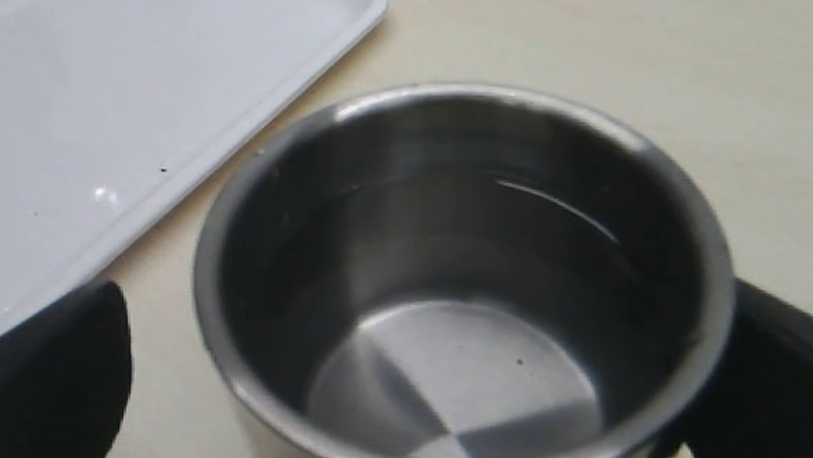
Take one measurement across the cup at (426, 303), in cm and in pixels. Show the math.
True span ≈ 6.7 cm
Opposite edges: (197, 303), (732, 303)
Span in pixels = 732 − 197 = 535 px
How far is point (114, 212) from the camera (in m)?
0.225
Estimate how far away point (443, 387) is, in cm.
13.1
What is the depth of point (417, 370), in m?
0.134
